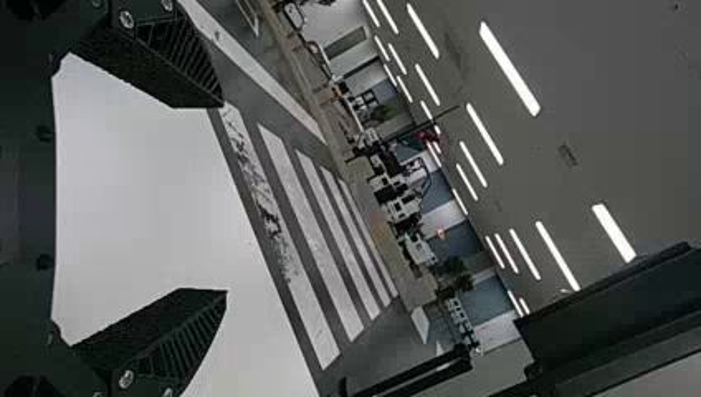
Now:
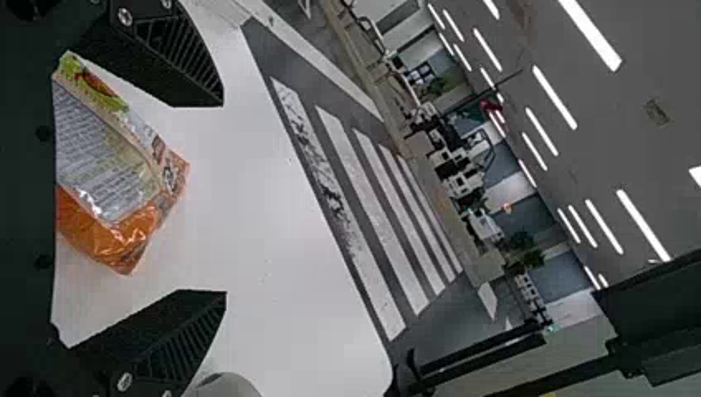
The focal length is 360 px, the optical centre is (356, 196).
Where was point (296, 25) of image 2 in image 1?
[243, 42]
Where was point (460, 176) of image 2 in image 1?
[398, 201]
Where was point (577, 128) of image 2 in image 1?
[504, 164]
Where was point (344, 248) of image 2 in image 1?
[279, 273]
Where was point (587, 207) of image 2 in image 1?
[511, 236]
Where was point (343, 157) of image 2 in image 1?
[283, 178]
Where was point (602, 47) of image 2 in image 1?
[525, 93]
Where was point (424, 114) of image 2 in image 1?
[366, 140]
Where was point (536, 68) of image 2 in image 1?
[470, 106]
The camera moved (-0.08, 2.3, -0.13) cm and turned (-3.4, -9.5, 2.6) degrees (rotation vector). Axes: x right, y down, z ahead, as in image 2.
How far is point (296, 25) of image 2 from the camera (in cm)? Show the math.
Match in image 1: (243, 42)
Lens distortion: small
With the camera's turn undone = (243, 42) rotated by (3.4, 9.5, -2.6) degrees = (297, 27)
Disparity in y = 27 - 25 = 2 px, too small to triangulate
Depth ≈ 473.8 cm
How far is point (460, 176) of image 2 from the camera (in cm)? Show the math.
Match in image 1: (398, 201)
Lens distortion: small
With the camera's turn undone = (398, 201) rotated by (3.4, 9.5, -2.6) degrees = (460, 176)
Disparity in x = 460 - 460 = 0 px, too small to triangulate
Depth ≈ 919.1 cm
